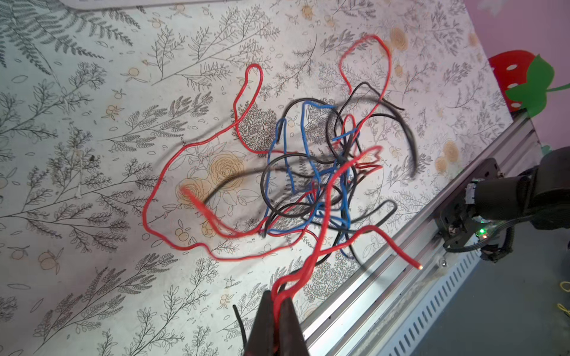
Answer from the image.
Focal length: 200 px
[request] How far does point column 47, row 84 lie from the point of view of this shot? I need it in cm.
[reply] 17.2 cm
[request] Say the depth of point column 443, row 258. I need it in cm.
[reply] 30.8 cm
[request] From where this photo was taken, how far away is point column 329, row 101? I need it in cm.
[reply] 27.3 cm
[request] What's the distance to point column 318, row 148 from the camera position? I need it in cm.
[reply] 25.8 cm
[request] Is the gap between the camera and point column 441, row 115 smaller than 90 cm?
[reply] yes
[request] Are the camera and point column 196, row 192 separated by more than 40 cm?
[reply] no
